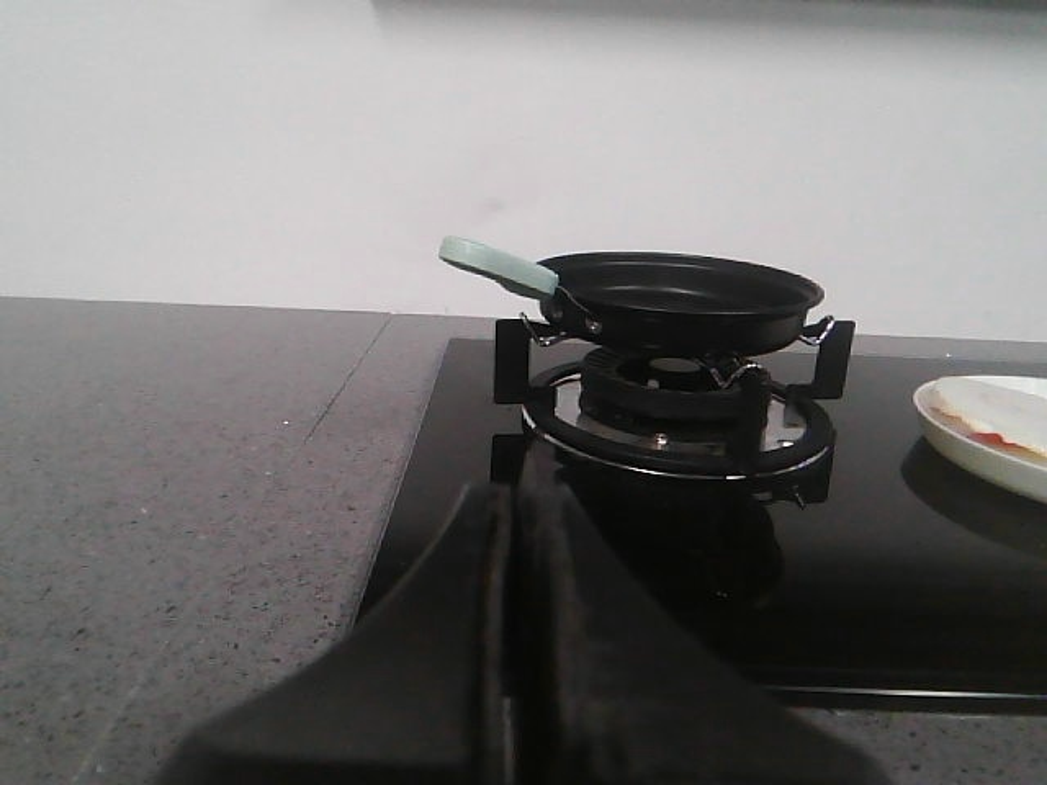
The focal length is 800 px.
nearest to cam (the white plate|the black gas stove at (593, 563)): the black gas stove
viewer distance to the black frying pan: 0.504 m
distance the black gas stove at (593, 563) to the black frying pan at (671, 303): 0.424 m
